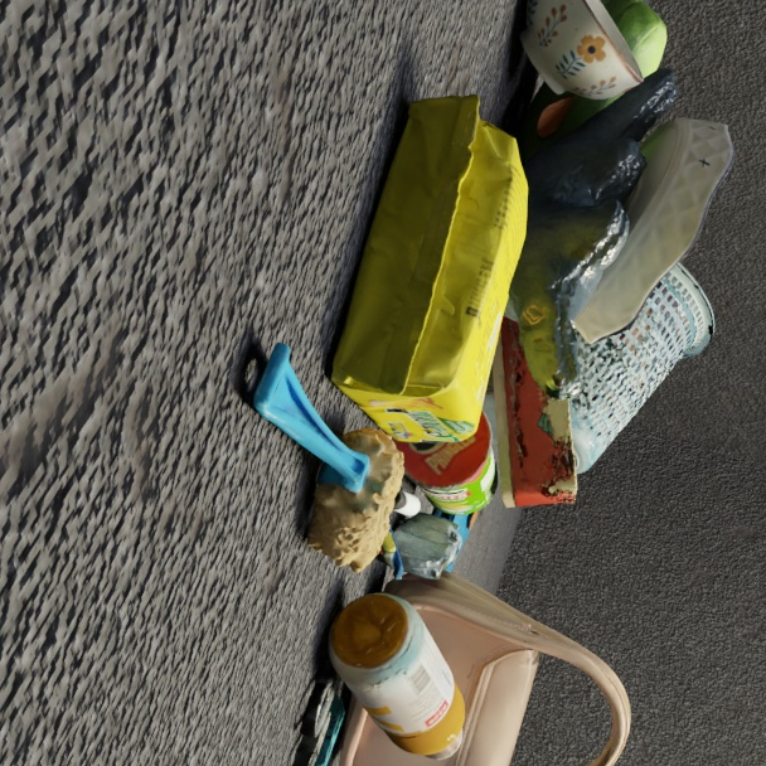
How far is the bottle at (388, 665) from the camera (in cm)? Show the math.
Opposite edges: (353, 600), (444, 759)
Real size parallel to the image plane ≈ 13.4 cm
Apparent size = √((444 - 353)² + (759 - 600)²) = 183 px
Focal length ≈ 1160 px
Distance from the camera = focal length × real size / apparent size = 1160 × 13.4 / 183 = 84.9 cm
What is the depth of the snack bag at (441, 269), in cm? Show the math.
Opposite edges: (478, 99), (393, 438)
Real size parallel to the image plane ≈ 20.6 cm
Apparent size = √((478 - 393)² + (438 - 99)²) = 349 px
Distance from the camera = focal length × real size / apparent size = 1160 × 20.6 / 349 = 68.5 cm
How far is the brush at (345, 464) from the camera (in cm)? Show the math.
Opposite edges: (279, 342), (369, 565)
Real size parallel to the image plane ≈ 11.7 cm
Apparent size = √((369 - 279)² + (565 - 342)²) = 240 px
Distance from the camera = focal length × real size / apparent size = 1160 × 11.7 / 240 = 56.5 cm
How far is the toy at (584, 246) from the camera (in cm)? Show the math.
Opposite edges: (661, 70), (550, 396)
Real size parallel to the image plane ≈ 26.5 cm
Apparent size = √((661 - 550)² + (396 - 70)²) = 344 px
Distance from the camera = focal length × real size / apparent size = 1160 × 26.5 / 344 = 89.4 cm
